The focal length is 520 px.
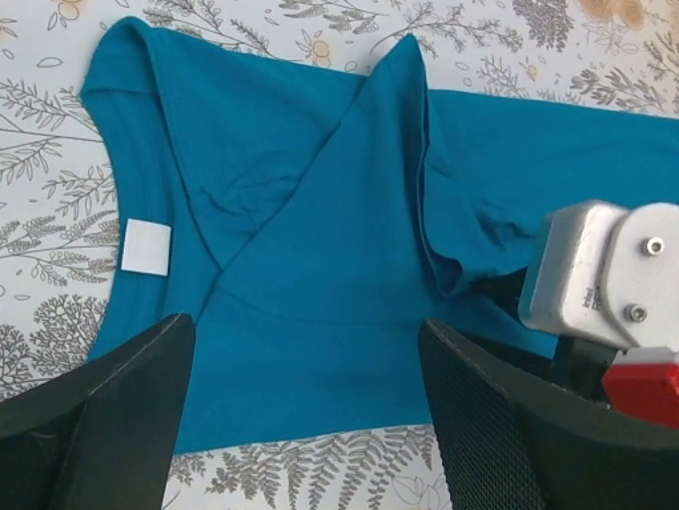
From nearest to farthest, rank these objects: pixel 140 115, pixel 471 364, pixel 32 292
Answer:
pixel 471 364 → pixel 32 292 → pixel 140 115

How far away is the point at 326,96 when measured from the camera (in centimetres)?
30.7

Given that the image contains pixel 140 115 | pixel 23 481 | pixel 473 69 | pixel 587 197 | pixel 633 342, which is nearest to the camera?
pixel 23 481

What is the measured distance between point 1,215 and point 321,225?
162 millimetres

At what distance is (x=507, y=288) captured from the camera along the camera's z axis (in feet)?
0.951

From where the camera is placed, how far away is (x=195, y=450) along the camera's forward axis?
26.2cm

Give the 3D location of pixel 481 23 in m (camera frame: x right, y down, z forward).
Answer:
(0.099, -0.162, 0.373)

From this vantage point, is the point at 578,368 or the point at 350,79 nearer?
the point at 578,368

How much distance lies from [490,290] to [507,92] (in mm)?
157

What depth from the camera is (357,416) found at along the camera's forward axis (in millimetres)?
303

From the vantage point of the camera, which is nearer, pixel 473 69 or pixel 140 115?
pixel 140 115

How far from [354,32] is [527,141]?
0.143 meters

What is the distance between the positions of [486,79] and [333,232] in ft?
0.545

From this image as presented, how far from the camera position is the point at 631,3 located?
0.446 meters

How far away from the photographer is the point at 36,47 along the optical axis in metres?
0.247

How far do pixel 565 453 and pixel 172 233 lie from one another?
23.3 cm

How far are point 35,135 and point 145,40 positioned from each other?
7.1 cm

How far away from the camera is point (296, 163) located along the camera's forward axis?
29.8cm

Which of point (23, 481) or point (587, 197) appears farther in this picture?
point (587, 197)

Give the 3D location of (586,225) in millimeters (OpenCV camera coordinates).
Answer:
(72, -9, 157)

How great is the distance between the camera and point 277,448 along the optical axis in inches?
11.23

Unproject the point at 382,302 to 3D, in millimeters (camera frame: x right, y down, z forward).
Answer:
(25, 29, 313)

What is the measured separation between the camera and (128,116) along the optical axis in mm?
261
